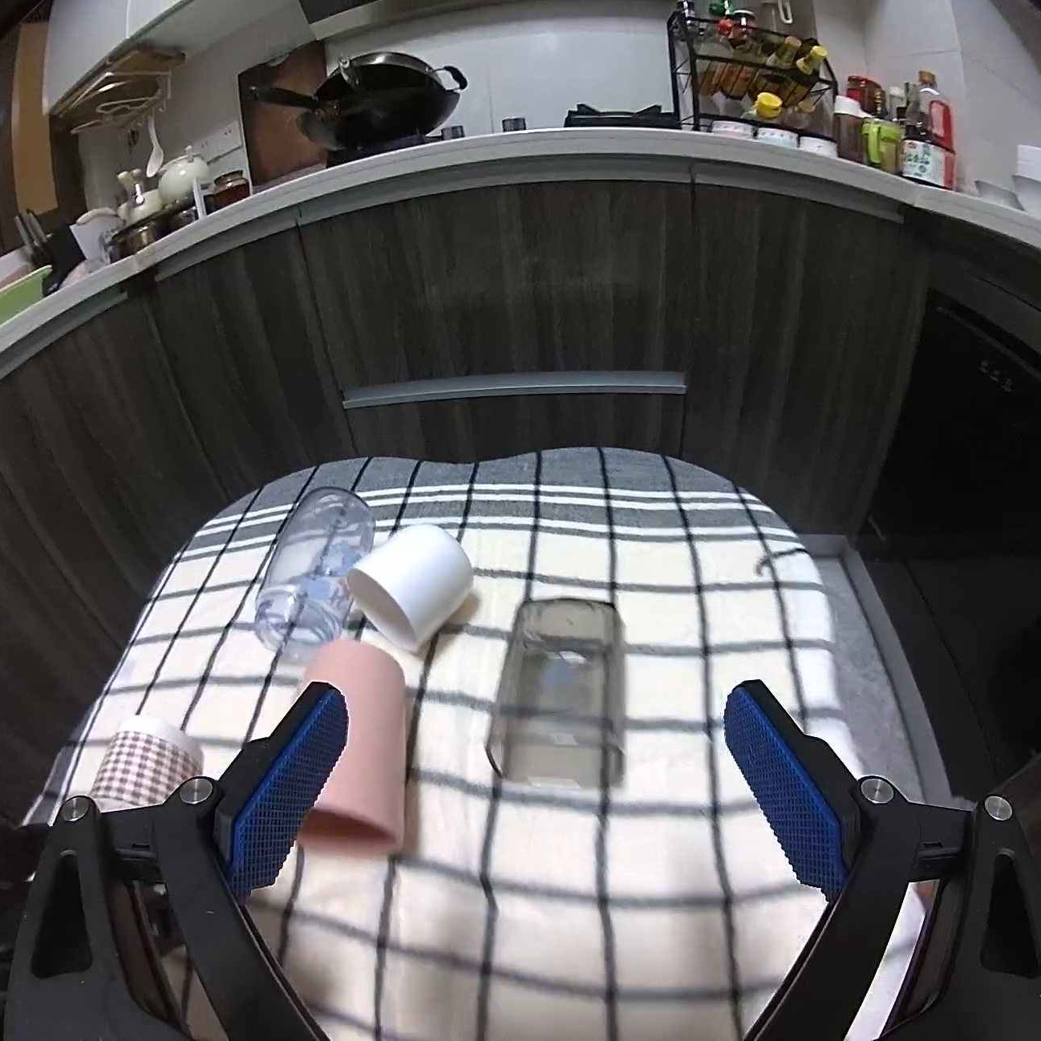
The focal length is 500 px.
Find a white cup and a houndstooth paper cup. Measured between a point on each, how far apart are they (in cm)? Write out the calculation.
White cup: pixel (409, 582), depth ≈ 29.0 cm
Houndstooth paper cup: pixel (151, 756), depth ≈ 15.7 cm
Difference across the image ≈ 12.0 cm
Depth difference = 29.0 - 15.7 = 13.3 cm
Straight-line distance = √(difference across the image² + depth difference²) = √(12.0² + 13.3²) = 17.9 cm
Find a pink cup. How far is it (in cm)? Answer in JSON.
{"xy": [374, 775], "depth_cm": 20.3}
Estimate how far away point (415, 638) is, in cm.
29.5
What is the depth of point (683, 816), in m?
0.226
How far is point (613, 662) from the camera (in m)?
0.288
